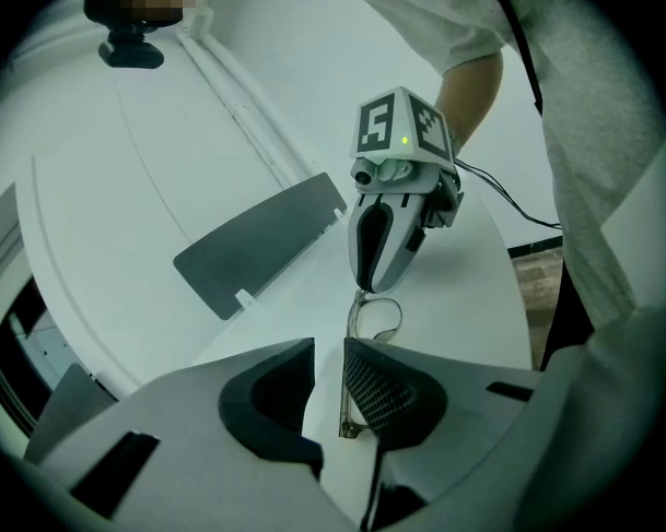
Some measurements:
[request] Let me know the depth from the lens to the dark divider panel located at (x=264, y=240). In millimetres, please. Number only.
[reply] 558
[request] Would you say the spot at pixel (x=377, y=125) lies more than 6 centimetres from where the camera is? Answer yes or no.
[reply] yes
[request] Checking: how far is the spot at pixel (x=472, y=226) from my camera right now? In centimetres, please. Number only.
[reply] 20.6
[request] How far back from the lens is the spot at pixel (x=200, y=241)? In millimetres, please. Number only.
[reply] 410
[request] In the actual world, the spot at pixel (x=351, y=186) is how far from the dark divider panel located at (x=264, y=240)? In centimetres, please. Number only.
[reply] 64.7
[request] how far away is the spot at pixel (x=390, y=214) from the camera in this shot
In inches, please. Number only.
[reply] 6.1
